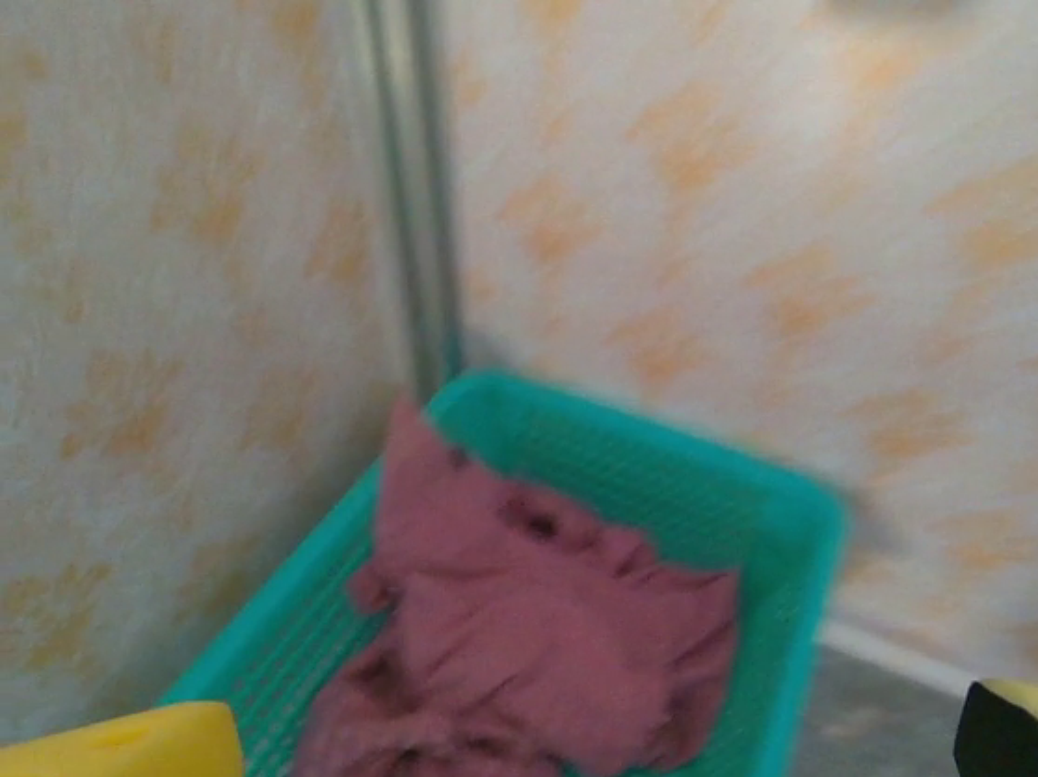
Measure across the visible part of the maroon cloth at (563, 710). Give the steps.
True size: about 19.8 cm
Edges: (363, 652), (698, 749)
Size in the image = sqrt((698 - 363)^2 + (749 - 652)^2) = 349 px
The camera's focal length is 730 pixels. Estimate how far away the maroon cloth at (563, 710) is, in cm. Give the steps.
Depth = focal length * true size / size in the image = 730 * 19.8 / 349 = 41.4 cm
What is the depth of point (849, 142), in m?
0.312
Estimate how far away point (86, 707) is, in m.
0.330
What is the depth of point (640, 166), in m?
0.360
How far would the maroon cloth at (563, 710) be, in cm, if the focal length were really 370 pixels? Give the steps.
Depth = focal length * true size / size in the image = 370 * 19.8 / 349 = 21.0 cm
